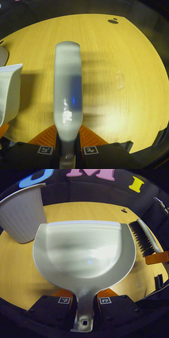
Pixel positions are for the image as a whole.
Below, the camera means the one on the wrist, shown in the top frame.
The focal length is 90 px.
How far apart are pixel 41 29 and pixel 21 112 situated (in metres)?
0.439

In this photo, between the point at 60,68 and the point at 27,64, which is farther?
the point at 27,64

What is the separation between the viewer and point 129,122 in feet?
0.649

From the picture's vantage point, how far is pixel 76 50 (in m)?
0.106

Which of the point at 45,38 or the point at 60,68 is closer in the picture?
the point at 60,68

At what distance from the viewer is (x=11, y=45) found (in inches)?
11.96

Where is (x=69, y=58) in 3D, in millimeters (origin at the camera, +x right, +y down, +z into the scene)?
(-17, -37, 101)

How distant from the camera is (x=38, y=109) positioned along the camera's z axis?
208 millimetres

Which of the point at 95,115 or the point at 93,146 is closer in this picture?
the point at 93,146

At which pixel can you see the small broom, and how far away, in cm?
(68, 91), 9.2 cm

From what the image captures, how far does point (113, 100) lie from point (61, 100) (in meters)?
0.162

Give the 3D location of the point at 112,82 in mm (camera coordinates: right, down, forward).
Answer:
(77, -5, 226)

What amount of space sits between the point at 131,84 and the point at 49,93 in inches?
9.19

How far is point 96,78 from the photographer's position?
22.9cm

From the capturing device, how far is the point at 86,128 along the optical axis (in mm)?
119

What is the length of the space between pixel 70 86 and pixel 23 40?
429mm

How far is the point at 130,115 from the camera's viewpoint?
203mm

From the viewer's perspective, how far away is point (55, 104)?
91mm
